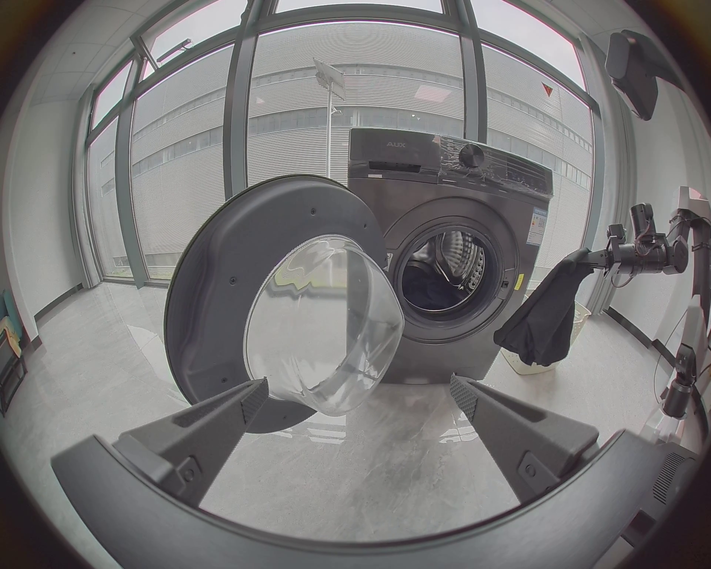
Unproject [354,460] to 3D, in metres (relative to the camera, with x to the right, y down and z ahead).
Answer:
(-0.002, 0.522, 0.441)

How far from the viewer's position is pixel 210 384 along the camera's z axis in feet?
0.546

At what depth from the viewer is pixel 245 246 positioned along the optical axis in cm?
17.4

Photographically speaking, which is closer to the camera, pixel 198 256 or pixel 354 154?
pixel 198 256

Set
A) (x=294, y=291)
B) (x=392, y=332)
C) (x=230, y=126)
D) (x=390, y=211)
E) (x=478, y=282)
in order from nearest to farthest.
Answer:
1. (x=294, y=291)
2. (x=392, y=332)
3. (x=390, y=211)
4. (x=478, y=282)
5. (x=230, y=126)

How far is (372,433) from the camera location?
52.2 centimetres

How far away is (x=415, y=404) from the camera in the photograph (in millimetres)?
619

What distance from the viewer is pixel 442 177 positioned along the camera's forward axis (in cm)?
39.0

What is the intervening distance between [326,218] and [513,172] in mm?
494

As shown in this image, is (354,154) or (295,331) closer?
(295,331)

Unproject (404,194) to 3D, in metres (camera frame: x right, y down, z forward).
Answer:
(0.116, -0.209, 0.419)

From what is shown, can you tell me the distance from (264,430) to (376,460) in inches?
16.05

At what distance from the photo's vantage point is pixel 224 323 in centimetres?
17.3

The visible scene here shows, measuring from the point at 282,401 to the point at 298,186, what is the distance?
31.1 centimetres

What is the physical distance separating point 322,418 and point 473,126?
1606 millimetres

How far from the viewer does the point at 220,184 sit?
102.9cm

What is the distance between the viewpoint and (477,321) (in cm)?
56.1

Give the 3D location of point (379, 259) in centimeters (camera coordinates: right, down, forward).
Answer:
(5.3, -5.1, 41.6)

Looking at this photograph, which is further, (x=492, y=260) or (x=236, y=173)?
(x=236, y=173)

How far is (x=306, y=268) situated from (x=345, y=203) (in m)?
0.114

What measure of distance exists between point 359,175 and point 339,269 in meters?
0.259

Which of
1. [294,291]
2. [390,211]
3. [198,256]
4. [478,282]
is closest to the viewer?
[198,256]

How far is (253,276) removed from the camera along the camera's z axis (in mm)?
190
